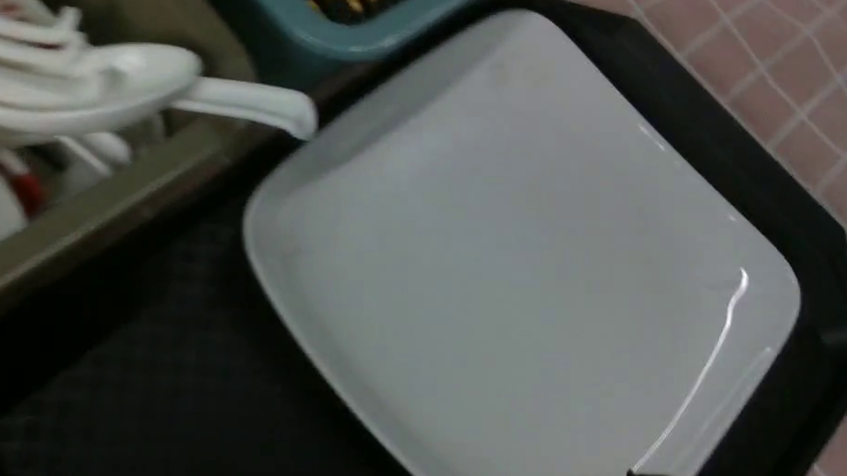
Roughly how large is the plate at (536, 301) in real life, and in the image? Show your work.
Physical size: about 23.7 cm
Edge pixels: (347, 111), (699, 468)
Apparent size = sqrt((699 - 347)^2 + (468 - 111)^2) = 501 px
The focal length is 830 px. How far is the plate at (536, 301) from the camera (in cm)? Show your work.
Distance = focal length * physical size / apparent size = 830 * 23.7 / 501 = 39.3 cm
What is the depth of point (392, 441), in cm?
34.9
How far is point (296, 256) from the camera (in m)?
0.366
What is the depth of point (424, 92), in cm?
41.7
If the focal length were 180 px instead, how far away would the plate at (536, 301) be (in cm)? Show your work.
Distance = focal length * physical size / apparent size = 180 * 23.7 / 501 = 8.5 cm
